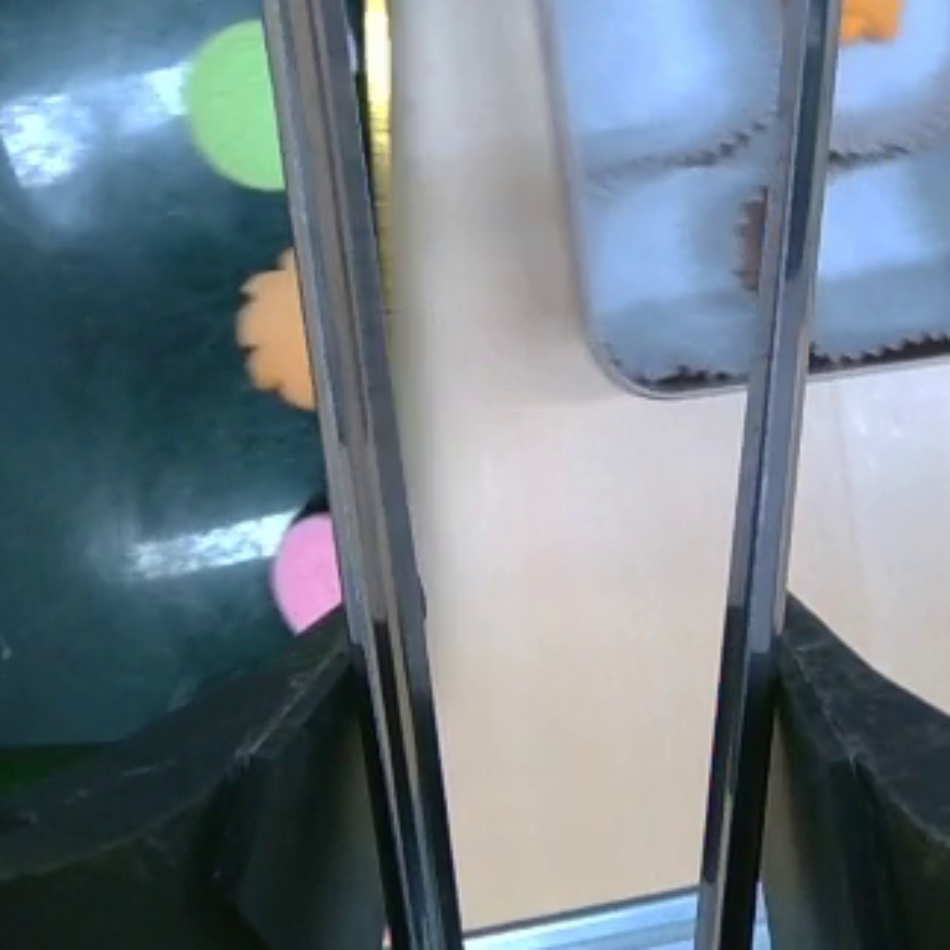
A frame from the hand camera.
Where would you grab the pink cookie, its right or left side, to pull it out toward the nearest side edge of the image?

left

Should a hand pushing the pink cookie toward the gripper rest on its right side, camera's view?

no

